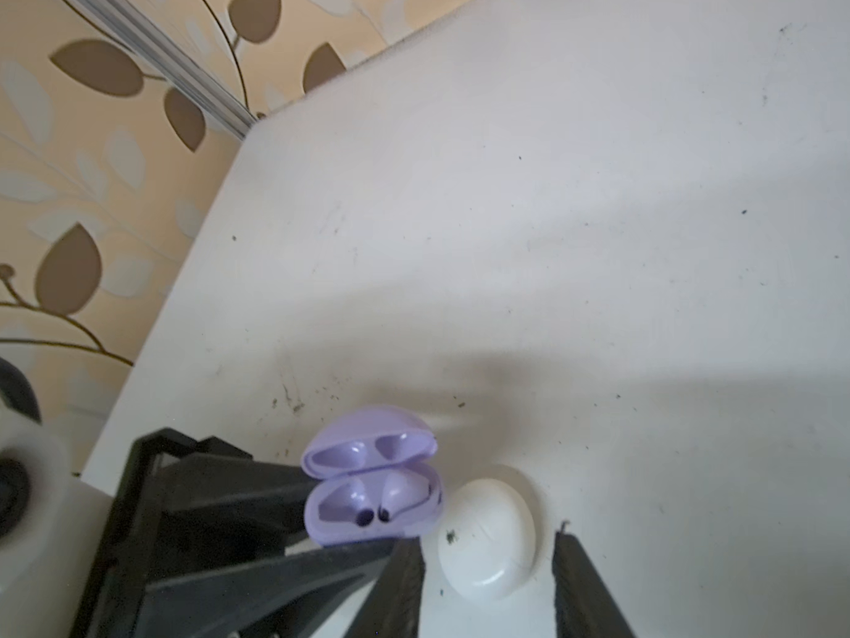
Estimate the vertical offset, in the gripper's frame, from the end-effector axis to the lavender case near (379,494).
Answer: Down: 3.9 centimeters
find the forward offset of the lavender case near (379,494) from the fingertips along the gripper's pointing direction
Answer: 5.4 centimeters
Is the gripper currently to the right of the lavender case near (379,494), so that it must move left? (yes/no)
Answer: Yes
